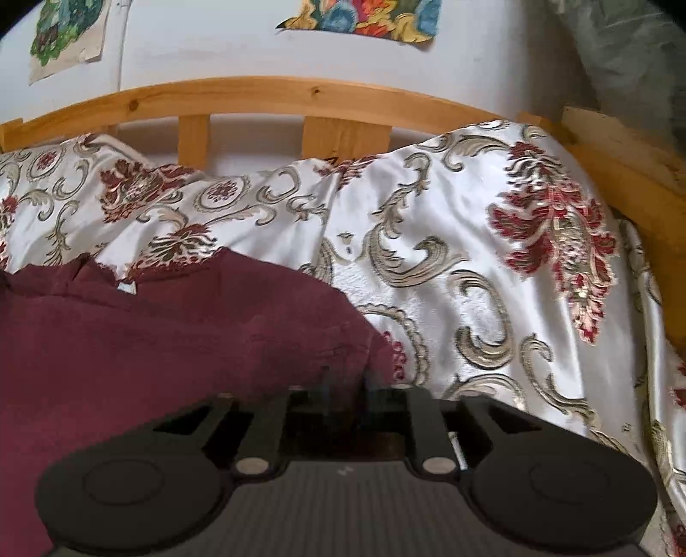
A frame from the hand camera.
camera depth of pixel (240, 81) ... 338 millimeters
depth to pixel (505, 428) ... 72 millimeters
depth to pixel (241, 154) ... 426 millimeters
pixel (356, 324) distance from pixel (113, 222) ... 349 millimeters
pixel (113, 222) range from camera ... 317 millimeters
